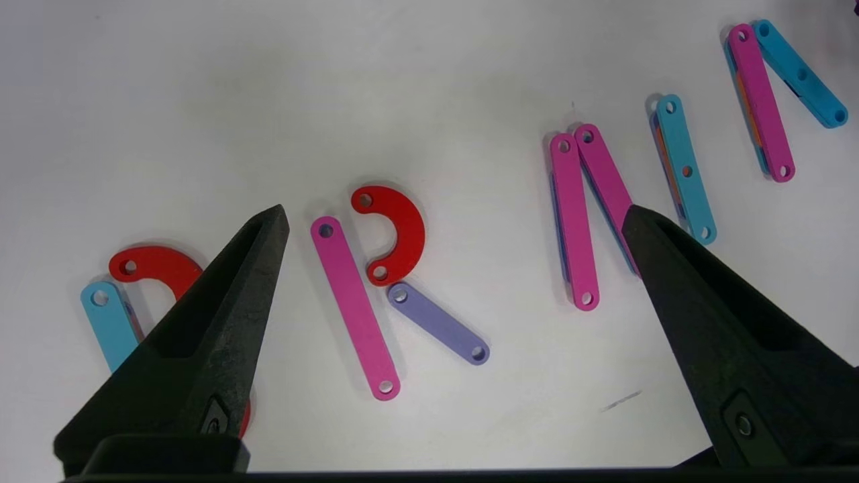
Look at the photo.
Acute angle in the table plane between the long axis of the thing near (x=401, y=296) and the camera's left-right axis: 38°
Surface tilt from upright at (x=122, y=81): 90°
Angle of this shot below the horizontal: 79°
